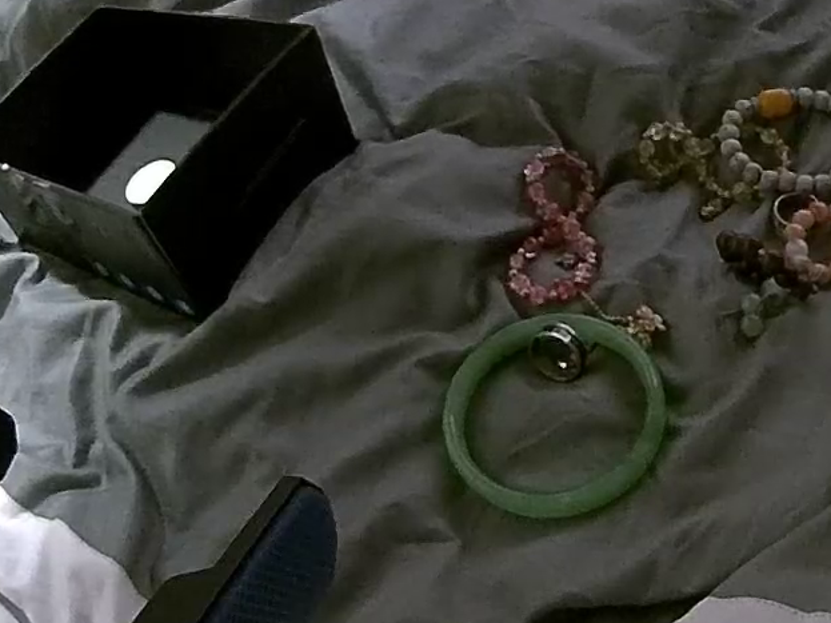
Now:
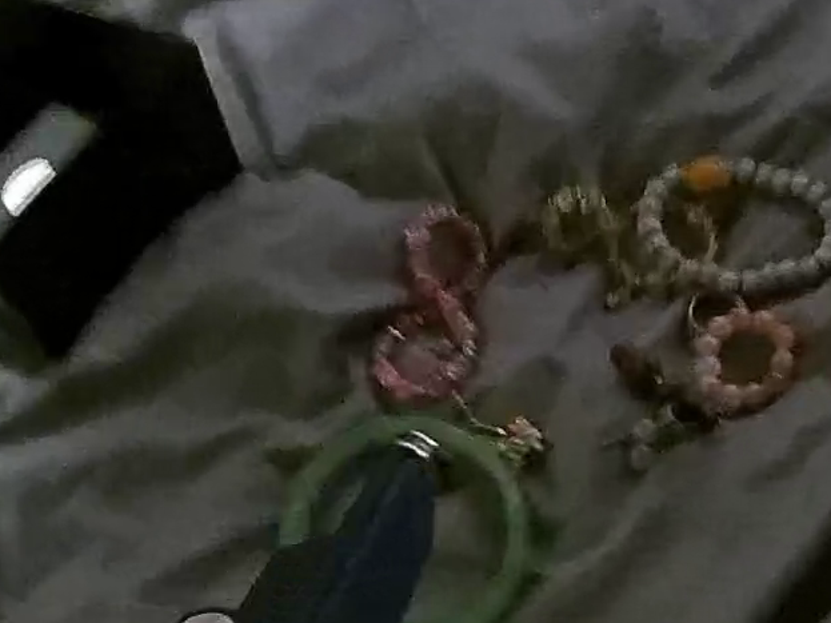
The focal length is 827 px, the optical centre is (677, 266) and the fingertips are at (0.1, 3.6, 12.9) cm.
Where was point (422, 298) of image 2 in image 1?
[544, 221]
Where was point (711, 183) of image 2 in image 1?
[779, 109]
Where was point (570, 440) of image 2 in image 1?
[688, 320]
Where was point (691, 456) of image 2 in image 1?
[794, 320]
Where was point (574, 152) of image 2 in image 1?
[661, 94]
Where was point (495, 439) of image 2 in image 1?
[624, 325]
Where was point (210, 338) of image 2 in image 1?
[355, 274]
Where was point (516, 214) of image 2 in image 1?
[617, 147]
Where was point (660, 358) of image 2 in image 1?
[760, 240]
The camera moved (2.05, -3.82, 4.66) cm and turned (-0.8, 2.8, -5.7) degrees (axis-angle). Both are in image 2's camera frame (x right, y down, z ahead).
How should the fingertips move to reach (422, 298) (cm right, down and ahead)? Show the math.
Match in image 1: (544, 221)
Lens distortion: small
Corrected for the turn = (544, 221) rotated by (0.8, -2.8, 5.7) degrees = (508, 194)
Disparity in y = 194 - 298 = -104 px
Pixels from centre = 194 - 266 = -72 px
Depth = (focal length · move down - pixels from centre · move ahead) / disparity = (827 · (-3.82) - (-72) · 4.66) / (-104) = (-3159.14 - (-335.52)) / (-104) = -2823.62 / (-104) = 27.2 cm
Right of the camera ≈ -8.7 cm
Down from the camera ≈ 1.1 cm
From the fingertips = (right, down, depth) - fingertips = (-8.7, 1.1, 27.2) - (0.1, 3.6, 12.9) = (-8.8, -2.5, 14.3) cm
Would closing now pinch that exact spot? no
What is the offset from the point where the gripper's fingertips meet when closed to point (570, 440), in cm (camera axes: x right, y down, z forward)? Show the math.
Match in image 1: (688, 320)
Lens distortion: small
Corrected for the turn = (688, 320) rotated by (0.8, -2.8, 5.7) degrees = (643, 307)
Disparity in y = 307 - 440 = -133 px
Pixels from centre = 307 - 266 = 41 px
Depth = (focal length · move down - pixels from centre · move ahead) / disparity = (827 · (-3.82) - 41 · 4.66) / (-133) = (-3159.14 - 191.06) / (-133) = -3350.2 / (-133) = 25.2 cm
Right of the camera = (x - centre x) · depth / focal length = (570 - 677) · 25.2 / 827 = -3.3 cm
Down from the camera = (y - centre y) · depth / focal length = (440 - 266) · 25.2 / 827 = 5.3 cm
From the fingertips = (right, down, depth) - fingertips = (-3.3, 5.3, 25.2) - (0.1, 3.6, 12.9) = (-3.4, 1.7, 12.3) cm
Would closing now pinch that exact spot? no
